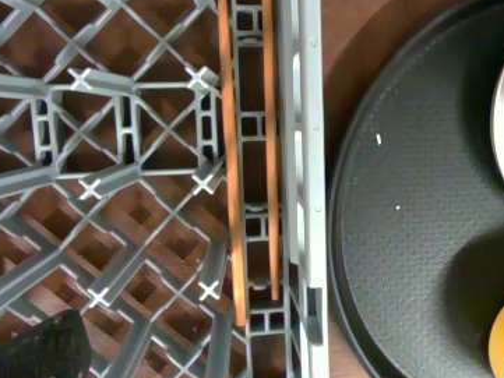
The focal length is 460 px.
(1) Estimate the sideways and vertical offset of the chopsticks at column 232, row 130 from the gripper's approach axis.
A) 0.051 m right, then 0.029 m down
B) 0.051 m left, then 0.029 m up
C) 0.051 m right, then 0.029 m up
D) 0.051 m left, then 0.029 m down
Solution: D)
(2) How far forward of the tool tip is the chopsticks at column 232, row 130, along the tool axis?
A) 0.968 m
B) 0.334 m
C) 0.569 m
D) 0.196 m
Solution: D)
